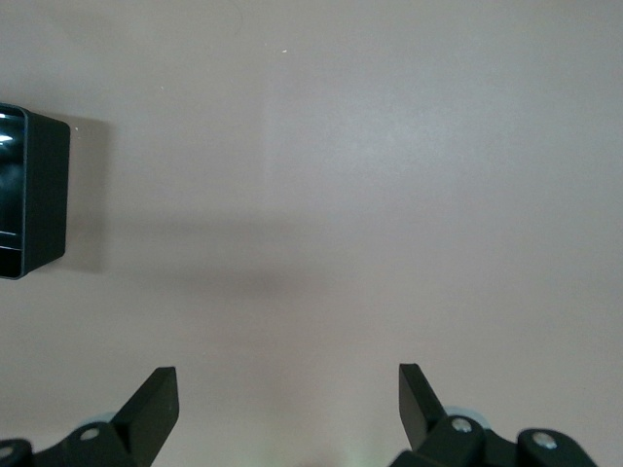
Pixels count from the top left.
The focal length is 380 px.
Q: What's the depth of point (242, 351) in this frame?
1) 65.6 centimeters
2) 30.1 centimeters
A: 1
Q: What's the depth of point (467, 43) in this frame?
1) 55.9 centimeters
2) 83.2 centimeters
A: 1
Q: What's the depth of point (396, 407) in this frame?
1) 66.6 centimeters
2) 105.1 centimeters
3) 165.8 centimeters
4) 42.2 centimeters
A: 1
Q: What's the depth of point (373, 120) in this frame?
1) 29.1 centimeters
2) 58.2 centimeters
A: 2
